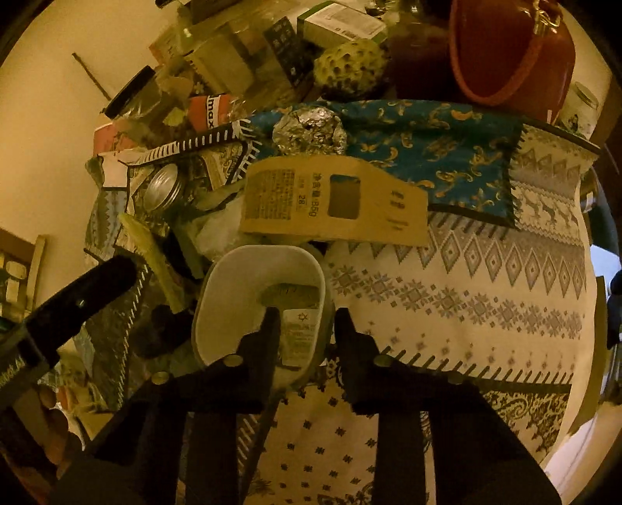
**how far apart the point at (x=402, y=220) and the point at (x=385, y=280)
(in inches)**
roughly 1.7 in

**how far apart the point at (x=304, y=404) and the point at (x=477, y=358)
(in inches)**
roughly 4.5 in

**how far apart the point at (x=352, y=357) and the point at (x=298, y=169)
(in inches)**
roughly 3.2 in

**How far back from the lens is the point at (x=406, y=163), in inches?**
It's 6.4 in away.

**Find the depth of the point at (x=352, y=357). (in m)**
Maybe 0.081 m.

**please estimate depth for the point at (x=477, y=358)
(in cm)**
Maybe 11.0 cm.

